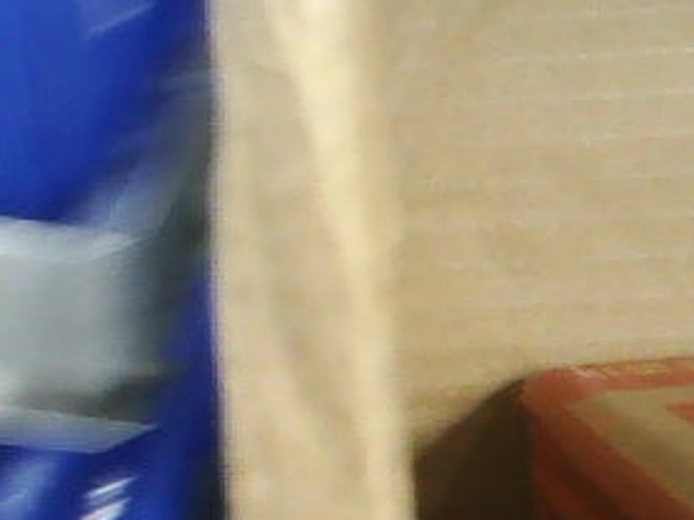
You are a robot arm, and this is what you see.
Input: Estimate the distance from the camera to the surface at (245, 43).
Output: About 6.9 cm.
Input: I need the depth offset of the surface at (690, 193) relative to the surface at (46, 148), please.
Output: About -16.2 cm.
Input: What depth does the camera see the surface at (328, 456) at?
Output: About 7.1 cm.
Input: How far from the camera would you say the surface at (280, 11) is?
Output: About 6.9 cm.
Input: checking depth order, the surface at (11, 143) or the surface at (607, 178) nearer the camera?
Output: The surface at (607, 178).
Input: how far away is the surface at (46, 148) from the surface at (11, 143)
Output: About 1.2 cm.
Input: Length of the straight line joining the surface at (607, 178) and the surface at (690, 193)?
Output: About 1.8 cm.
